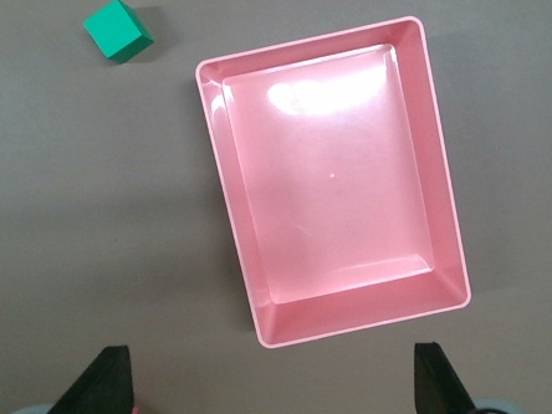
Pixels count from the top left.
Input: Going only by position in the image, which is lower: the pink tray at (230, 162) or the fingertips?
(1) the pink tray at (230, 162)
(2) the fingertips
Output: 2
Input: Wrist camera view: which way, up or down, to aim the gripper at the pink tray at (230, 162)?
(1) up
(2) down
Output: 1
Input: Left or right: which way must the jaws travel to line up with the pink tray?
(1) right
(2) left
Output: 2
